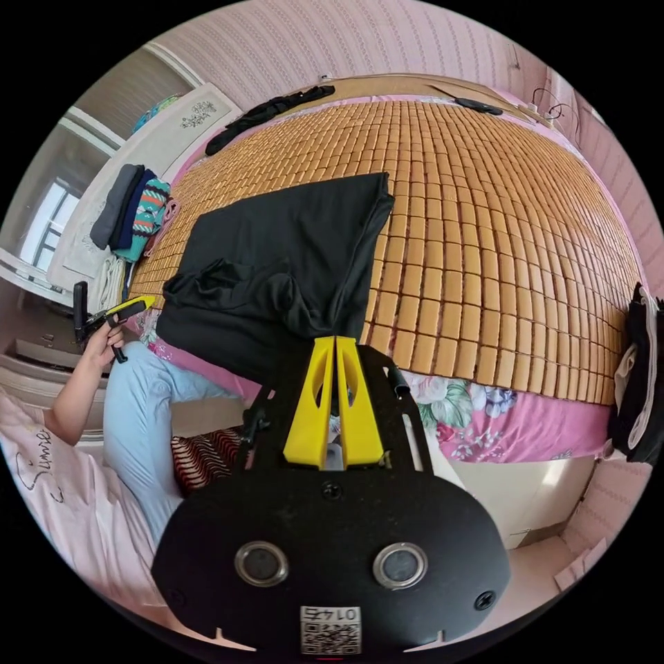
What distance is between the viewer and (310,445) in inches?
2.37

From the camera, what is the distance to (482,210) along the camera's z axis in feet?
0.667

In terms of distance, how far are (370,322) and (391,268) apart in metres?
0.076

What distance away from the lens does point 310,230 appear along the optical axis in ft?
0.905

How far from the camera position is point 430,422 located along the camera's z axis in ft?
0.639

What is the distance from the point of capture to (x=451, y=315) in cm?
19.9

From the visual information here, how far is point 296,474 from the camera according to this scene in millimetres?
47

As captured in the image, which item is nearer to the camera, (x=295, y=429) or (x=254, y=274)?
(x=295, y=429)

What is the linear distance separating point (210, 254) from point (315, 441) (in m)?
0.447

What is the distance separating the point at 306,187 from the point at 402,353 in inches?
13.21

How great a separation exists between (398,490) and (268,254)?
33.3 centimetres

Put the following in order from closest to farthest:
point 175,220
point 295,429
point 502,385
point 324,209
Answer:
1. point 295,429
2. point 502,385
3. point 324,209
4. point 175,220

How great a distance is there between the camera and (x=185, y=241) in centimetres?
43.4

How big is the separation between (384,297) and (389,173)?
0.253 metres

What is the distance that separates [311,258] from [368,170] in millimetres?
224

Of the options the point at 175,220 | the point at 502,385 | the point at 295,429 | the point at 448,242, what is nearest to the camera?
the point at 295,429

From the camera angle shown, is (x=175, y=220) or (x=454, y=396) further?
(x=175, y=220)

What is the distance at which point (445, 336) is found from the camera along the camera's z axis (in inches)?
7.83

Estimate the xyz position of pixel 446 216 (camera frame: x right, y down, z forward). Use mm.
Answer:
(164, -176, 220)

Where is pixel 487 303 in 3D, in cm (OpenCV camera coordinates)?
(18.5, -4.1, 18.6)

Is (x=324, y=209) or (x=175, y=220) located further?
(x=175, y=220)

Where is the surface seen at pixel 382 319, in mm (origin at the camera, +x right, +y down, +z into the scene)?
(59, -21, 223)

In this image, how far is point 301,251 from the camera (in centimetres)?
27.3
